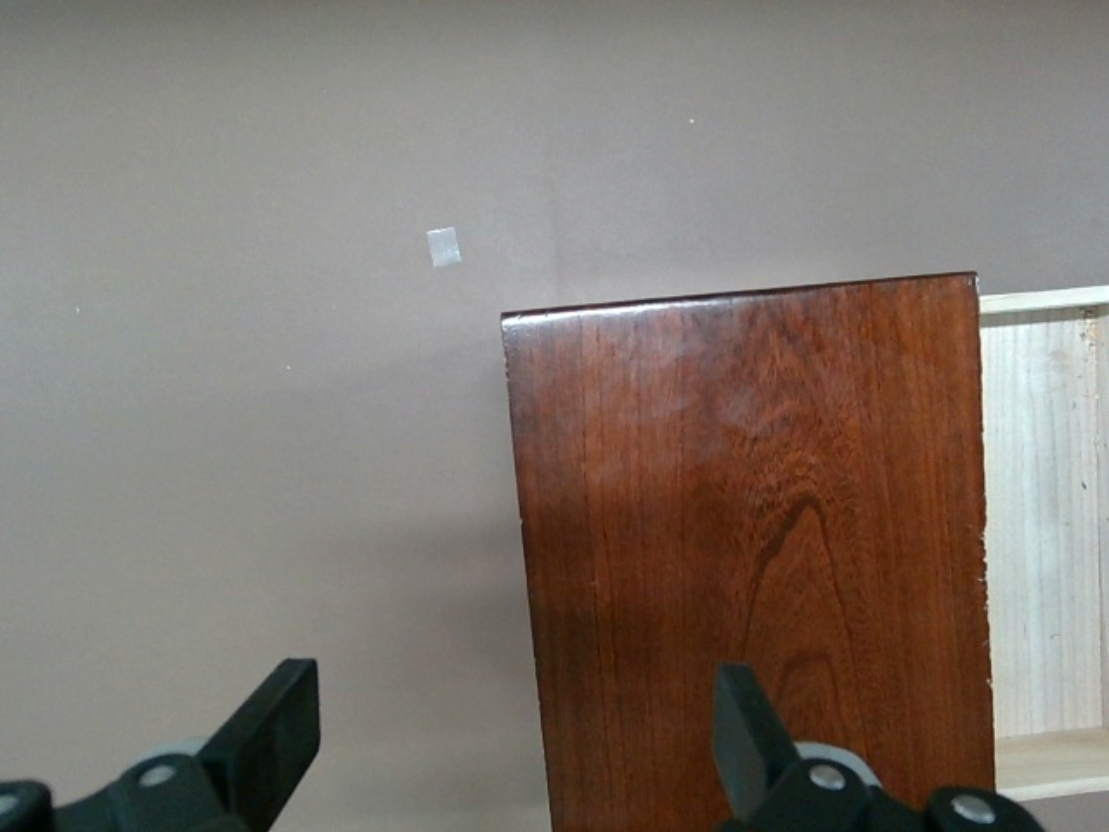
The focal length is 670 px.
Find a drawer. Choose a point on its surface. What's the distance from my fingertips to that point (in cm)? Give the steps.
Where the fingertips would meet: pixel (517, 677), depth ~ 16.4 cm
Drawer: pixel (1044, 538), depth ~ 46.8 cm
Ahead = object depth - fingertip depth = 46.8 - 16.4 = 30.4 cm
Right of the fingertips ~ 35.1 cm
Down from the fingertips ~ 1.8 cm
Straight-line distance = sqrt(ahead**2 + right**2 + down**2) = sqrt(30.4**2 + 35.1**2 + 1.8**2) = 46.5 cm
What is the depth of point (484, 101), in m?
0.549
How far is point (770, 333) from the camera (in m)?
0.359
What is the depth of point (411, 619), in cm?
58.7
